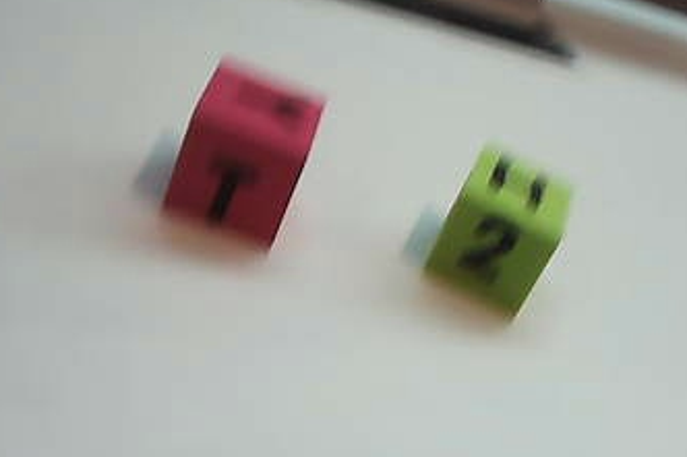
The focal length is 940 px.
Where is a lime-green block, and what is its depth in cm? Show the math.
Location: (503, 228)
Edge pixels: (471, 293), (534, 167)
Span in the image = √((534 − 471)² + (293 − 167)²) = 141 px
Actual span ≈ 6.9 cm
Distance = focal length × actual span ÷ span in the image = 940 × 6.9 ÷ 141 = 46.0 cm
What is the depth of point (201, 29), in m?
0.544
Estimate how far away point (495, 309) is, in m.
0.444
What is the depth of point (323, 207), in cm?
45.3
